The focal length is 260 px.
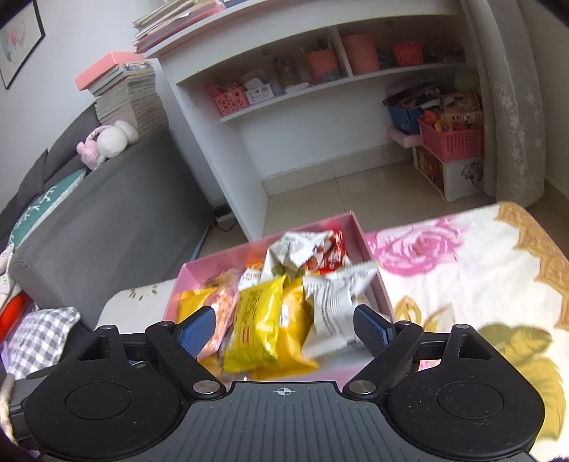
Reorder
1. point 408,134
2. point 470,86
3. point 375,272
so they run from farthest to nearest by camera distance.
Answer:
point 408,134
point 470,86
point 375,272

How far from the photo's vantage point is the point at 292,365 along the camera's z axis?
207 millimetres

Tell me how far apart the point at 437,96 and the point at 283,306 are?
87.1 centimetres

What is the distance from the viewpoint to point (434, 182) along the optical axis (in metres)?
0.855

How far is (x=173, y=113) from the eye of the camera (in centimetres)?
92.9

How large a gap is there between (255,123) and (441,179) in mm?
752

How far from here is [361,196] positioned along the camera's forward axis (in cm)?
98.8

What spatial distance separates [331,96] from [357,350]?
1.004 meters

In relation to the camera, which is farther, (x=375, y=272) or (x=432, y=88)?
(x=432, y=88)

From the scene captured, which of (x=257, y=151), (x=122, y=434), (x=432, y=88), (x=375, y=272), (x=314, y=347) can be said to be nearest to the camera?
(x=122, y=434)

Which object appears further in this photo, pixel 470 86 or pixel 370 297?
pixel 470 86

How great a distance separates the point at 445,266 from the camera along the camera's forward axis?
26.0 cm

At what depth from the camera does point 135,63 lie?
0.679m

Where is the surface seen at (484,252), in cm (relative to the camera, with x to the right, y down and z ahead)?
(23.5, 0.7, 25.0)

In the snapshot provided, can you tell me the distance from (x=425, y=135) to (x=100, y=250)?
3.418ft

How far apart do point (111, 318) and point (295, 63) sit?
38.10 inches

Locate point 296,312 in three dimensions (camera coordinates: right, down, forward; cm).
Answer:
(1.0, 6.1, 23.8)

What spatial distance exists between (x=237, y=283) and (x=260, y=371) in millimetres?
126

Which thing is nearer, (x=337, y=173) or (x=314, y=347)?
(x=314, y=347)

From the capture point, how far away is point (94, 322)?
0.482 metres

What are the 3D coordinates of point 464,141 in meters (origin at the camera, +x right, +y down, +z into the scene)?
(0.544, -0.319, 0.624)

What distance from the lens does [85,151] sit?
2.088 ft

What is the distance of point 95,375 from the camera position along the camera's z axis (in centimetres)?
5.1
